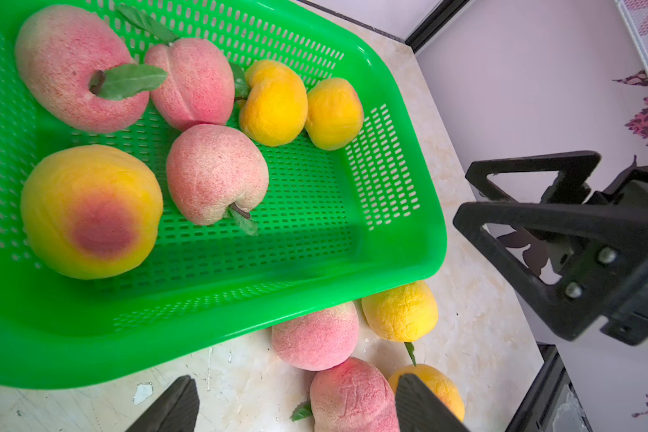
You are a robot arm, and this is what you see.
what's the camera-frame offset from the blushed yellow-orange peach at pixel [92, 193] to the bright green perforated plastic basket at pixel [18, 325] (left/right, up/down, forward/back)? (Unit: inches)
0.2 to the left / 2.1 down / 1.3 back
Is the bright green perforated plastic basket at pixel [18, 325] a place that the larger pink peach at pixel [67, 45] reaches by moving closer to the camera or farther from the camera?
closer
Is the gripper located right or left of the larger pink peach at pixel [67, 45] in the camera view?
right
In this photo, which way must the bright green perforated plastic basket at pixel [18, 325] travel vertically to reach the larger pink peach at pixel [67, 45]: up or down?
up
